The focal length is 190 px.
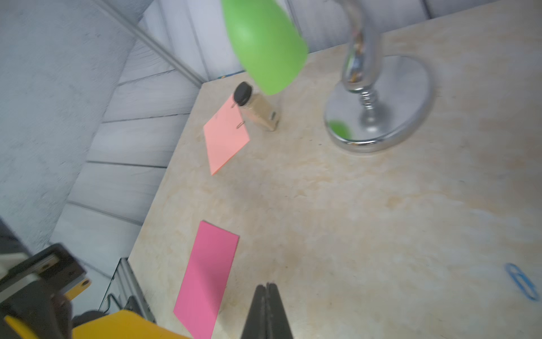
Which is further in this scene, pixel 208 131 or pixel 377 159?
pixel 208 131

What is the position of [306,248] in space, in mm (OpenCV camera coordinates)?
(60, 99, 297)

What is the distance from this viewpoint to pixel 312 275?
28.0cm

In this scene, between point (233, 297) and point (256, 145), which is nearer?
point (233, 297)

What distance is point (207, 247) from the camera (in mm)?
437

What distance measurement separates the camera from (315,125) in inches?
14.04

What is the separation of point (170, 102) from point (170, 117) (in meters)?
0.052

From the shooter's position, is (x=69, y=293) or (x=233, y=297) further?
(x=233, y=297)

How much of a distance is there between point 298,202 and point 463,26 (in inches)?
12.58

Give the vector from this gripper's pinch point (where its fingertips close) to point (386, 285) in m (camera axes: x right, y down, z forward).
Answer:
(0.140, 0.065, 0.130)

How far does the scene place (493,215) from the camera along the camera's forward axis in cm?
19.1

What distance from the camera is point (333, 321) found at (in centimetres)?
24.7

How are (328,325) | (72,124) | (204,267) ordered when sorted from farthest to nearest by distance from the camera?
(72,124) → (204,267) → (328,325)

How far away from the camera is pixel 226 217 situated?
0.431m

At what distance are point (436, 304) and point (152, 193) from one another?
32.05 inches

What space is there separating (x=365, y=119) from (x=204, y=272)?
1.371 feet

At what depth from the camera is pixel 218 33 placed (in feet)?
1.714

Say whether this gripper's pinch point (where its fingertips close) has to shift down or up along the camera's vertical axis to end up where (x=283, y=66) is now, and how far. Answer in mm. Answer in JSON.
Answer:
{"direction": "up", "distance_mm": 178}

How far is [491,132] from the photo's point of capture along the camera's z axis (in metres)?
0.209

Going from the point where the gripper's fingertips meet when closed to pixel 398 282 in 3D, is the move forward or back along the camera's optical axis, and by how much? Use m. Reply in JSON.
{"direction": "forward", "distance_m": 0.124}

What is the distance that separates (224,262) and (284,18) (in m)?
0.388

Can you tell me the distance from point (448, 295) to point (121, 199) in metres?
0.841

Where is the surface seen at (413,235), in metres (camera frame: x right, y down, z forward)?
(0.172, 0.060, 0.224)

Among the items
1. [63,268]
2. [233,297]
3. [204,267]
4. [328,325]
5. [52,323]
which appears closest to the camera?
[52,323]

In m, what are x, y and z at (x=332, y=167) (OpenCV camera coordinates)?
(0.106, -0.018, 0.311)

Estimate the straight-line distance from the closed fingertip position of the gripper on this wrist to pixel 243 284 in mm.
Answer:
287

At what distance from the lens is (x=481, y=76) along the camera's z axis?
0.228 metres
